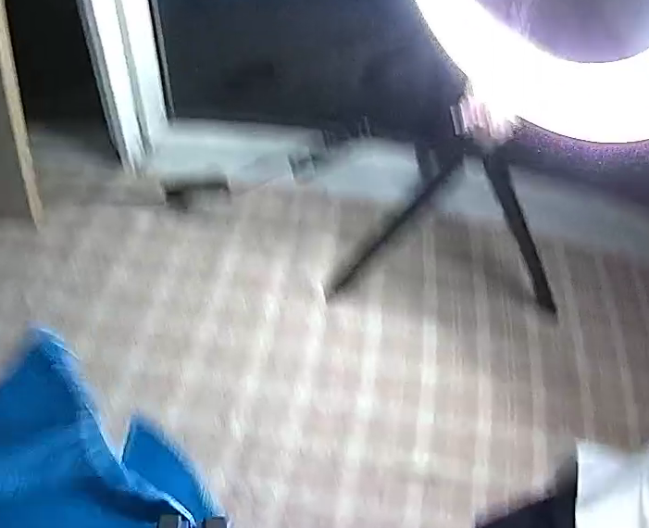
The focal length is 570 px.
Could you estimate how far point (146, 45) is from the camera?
563 millimetres

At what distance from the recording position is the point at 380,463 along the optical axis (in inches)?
15.27

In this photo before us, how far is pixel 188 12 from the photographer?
0.551 meters

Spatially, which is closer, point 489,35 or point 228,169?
point 489,35

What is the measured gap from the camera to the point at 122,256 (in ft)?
1.696

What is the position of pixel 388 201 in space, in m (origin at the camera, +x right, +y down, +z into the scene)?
(0.068, -0.066, 0.596)

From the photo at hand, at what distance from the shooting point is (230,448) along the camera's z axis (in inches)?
15.15

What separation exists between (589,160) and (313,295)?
37.0 centimetres

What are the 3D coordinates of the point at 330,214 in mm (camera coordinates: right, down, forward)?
(6, -50, 575)

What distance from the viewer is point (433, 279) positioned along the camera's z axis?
0.522 m

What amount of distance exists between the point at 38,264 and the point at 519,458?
1.523 ft

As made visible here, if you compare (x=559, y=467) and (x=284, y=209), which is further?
(x=284, y=209)

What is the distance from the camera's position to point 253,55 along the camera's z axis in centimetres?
58.0

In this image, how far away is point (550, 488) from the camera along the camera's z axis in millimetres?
379

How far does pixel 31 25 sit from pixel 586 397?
666 millimetres

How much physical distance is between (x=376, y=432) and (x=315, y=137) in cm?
35.7

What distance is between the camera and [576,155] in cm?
60.1

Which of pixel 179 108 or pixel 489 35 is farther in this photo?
pixel 179 108

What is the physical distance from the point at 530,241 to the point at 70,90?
52.4 cm

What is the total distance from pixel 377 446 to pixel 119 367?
211mm

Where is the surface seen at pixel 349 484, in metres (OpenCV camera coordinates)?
(0.021, 0.150, 0.374)
